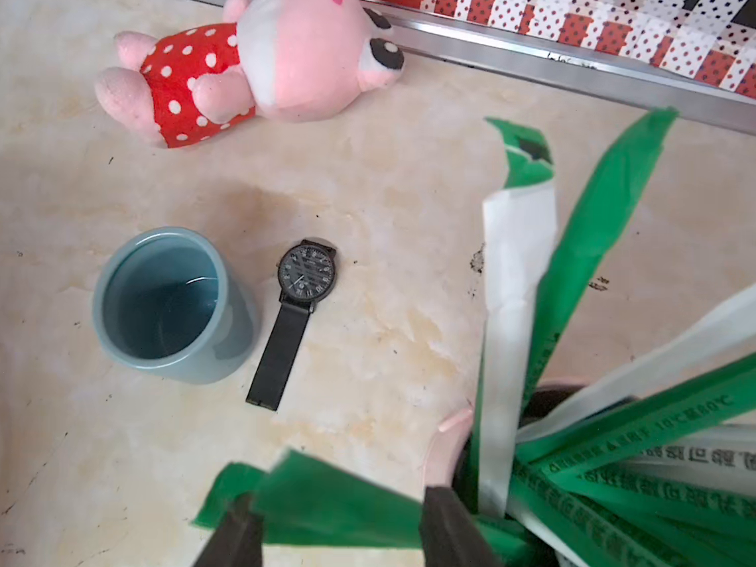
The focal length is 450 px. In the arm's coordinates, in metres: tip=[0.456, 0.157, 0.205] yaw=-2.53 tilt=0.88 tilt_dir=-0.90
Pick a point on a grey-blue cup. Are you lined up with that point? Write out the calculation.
Grey-blue cup: at (149, 317)
Where the gripper would land, going straight down: (364, 504)
Error right in the image ≈ -0.135 m
Error up in the image ≈ 0.101 m
Image right, in the arm's axes = (cos(yaw), sin(yaw)) = (cos(-2.53), sin(-2.53)) = (-0.819, -0.574)
Image up, in the arm's axes = (-sin(yaw), cos(yaw)) = (0.574, -0.819)
Move = error right × image right + error up × image up = -0.135 × (-0.819, -0.574) + 0.101 × (0.574, -0.819) = (0.169, -0.005) m
Goal = tip + move = (0.456, 0.157) + (0.169, -0.005) = (0.625, 0.152) m
Length of the move = √(0.169² + (-0.005)²) = 0.169 m
Lined up (within 0.02 m)? 0.169 ≥ 0.02, so no
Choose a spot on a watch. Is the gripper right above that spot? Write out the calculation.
Watch: at (304, 270)
Where the gripper would land, going straight down: (364, 504)
Error right in the image ≈ -0.038 m
Error up in the image ≈ 0.137 m
Image right, in the arm's axes = (cos(yaw), sin(yaw)) = (cos(-2.53), sin(-2.53)) = (-0.819, -0.574)
Image up, in the arm's axes = (-sin(yaw), cos(yaw)) = (0.574, -0.819)
Move = error right × image right + error up × image up = -0.038 × (-0.819, -0.574) + 0.137 × (0.574, -0.819) = (0.110, -0.090) m
Goal = tip + move = (0.456, 0.157) + (0.110, -0.090) = (0.566, 0.067) m
Length of the move = √(0.110² + (-0.090)²) = 0.142 m
Lined up (within 0.02 m)? 0.142 ≥ 0.02, so no
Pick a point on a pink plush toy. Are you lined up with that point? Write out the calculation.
Pink plush toy: at (295, 52)
Where the gripper would land, going straight down: (364, 504)
Error right in the image ≈ -0.036 m
Error up in the image ≈ 0.244 m
Image right, in the arm's axes = (cos(yaw), sin(yaw)) = (cos(-2.53), sin(-2.53)) = (-0.819, -0.574)
Image up, in the arm's axes = (-sin(yaw), cos(yaw)) = (0.574, -0.819)
Move = error right × image right + error up × image up = -0.036 × (-0.819, -0.574) + 0.244 × (0.574, -0.819) = (0.170, -0.179) m
Goal = tip + move = (0.456, 0.157) + (0.170, -0.179) = (0.626, -0.022) m
Length of the move = √(0.170² + (-0.179)²) = 0.247 m
Lined up (within 0.02 m)? 0.247 ≥ 0.02, so no
